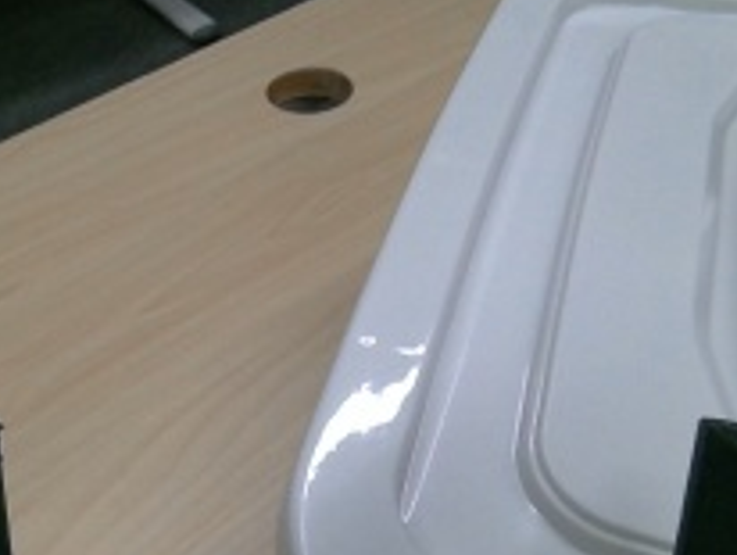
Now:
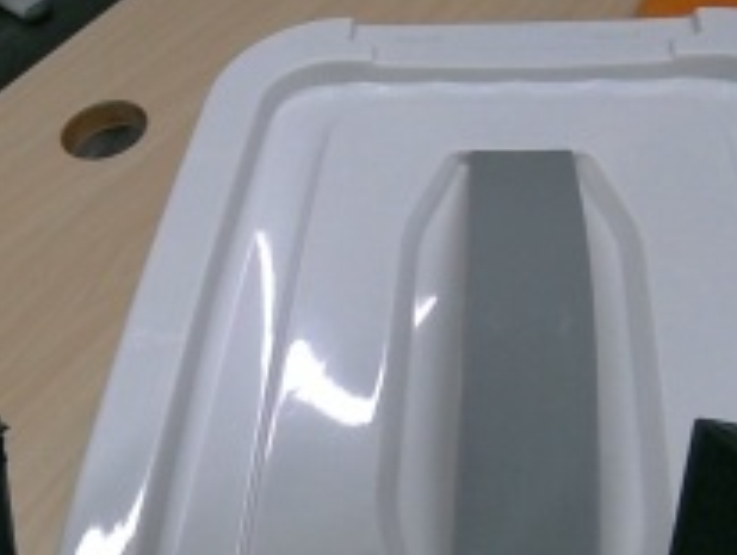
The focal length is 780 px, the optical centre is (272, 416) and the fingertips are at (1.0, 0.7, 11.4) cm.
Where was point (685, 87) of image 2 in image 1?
out of view
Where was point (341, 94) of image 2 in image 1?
[636, 14]
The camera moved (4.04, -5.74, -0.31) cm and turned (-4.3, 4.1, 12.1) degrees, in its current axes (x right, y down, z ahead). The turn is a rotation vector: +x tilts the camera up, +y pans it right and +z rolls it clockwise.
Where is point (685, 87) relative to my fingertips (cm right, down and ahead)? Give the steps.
In image 1: out of view, so can't triangulate
Depth ≈ 20.4 cm
Right of the camera = (x − centre x) × depth ÷ focal length = (685 − 272) × 20.4 ÷ 780 = 10.8 cm
Down from the camera = (y − centre y) × depth ÷ focal length = (87 − 416) × 20.4 ÷ 780 = -8.6 cm
Offset = (right, down, depth) − fingertips = (10.8, -8.6, 20.4) − (1.0, 0.7, 11.4) = (9.8, -9.3, 9.0) cm
Between the fingers? no
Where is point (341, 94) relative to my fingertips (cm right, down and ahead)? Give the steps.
In image 1: (636, 14)
Lens distortion: small
With the camera's turn undone = (636, 14) rotated by (4.3, -4.1, -12.1) degrees = (486, -115)
Parallax in y = -115 − 94 = -209 px
Pixels from centre = -115 − 416 = -531 px
Depth = (focal length × move down − pixels from centre × move ahead) ÷ parallax = (780 × (-5.74) − (-531) × (-0.31)) ÷ (-209) = (-4477.2 − 164.61) ÷ (-209) = -4641.81 ÷ (-209) = 22.2 cm
Right of the camera = (x − centre x) × depth ÷ focal length = (341 − 272) × 22.2 ÷ 780 = 2.0 cm
Down from the camera = (y − centre y) × depth ÷ focal length = (94 − 416) × 22.2 ÷ 780 = -9.2 cm
Offset = (right, down, depth) − fingertips = (2.0, -9.2, 22.2) − (1.0, 0.7, 11.4) = (1.0, -9.9, 10.8) cm
Between the fingers? no
